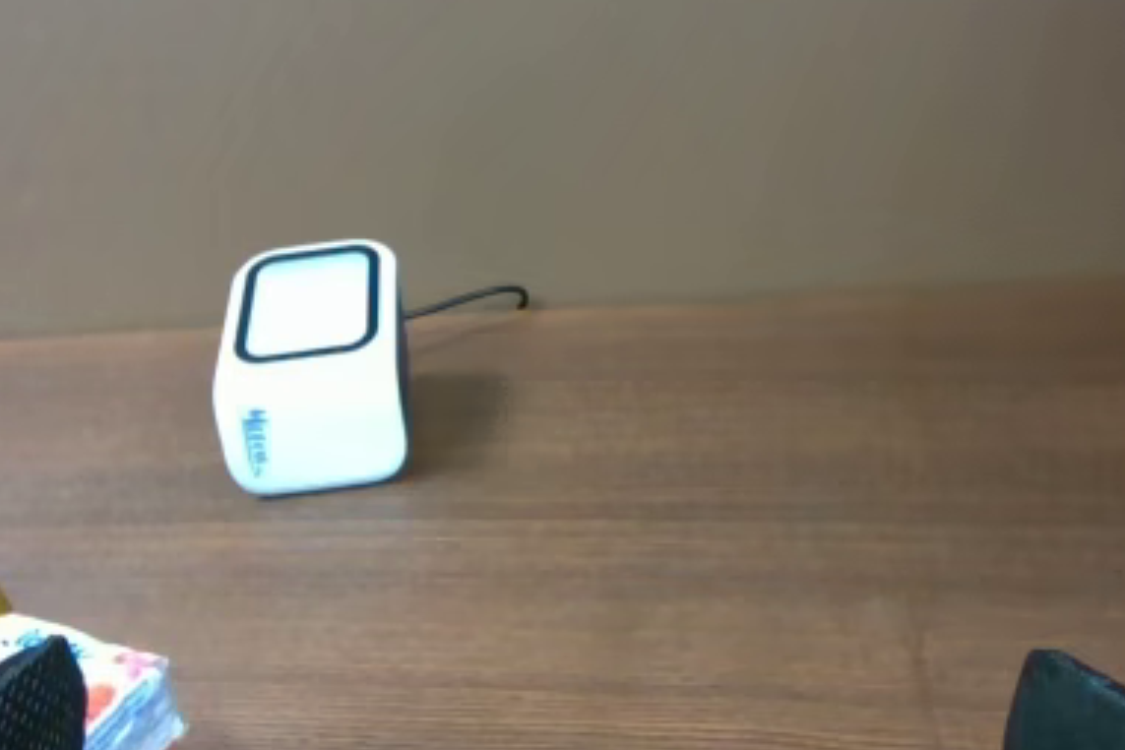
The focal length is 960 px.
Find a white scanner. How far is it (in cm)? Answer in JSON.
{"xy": [308, 370], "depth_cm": 45.4}
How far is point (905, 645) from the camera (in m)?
0.338
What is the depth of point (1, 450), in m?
0.545
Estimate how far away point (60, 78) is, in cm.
61.1
